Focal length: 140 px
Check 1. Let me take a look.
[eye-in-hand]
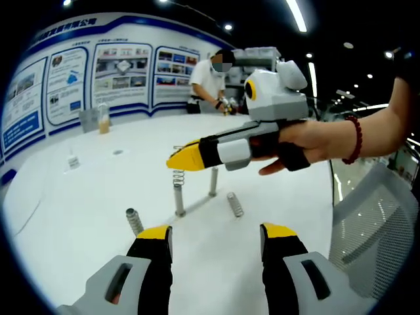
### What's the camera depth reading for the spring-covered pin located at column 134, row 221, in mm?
~134 millimetres

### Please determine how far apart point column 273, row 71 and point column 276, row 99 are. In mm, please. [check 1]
~2260 millimetres

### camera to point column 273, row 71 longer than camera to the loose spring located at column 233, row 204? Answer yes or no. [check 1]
Yes

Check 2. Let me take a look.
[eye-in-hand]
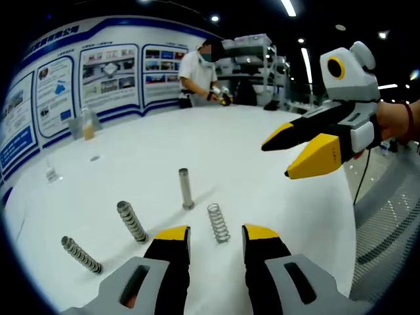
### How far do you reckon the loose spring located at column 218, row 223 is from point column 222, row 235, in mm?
~16 millimetres

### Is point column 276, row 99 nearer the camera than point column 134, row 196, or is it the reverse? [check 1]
Point column 276, row 99

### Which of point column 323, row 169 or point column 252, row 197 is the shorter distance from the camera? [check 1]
Point column 252, row 197

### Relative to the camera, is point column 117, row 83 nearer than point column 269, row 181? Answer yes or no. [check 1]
No

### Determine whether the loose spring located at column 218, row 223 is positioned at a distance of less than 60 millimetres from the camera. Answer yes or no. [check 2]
No

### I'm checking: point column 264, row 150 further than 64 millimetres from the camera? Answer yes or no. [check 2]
Yes

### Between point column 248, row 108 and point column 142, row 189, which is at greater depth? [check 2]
Point column 248, row 108

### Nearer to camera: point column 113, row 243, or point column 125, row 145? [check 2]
Point column 113, row 243

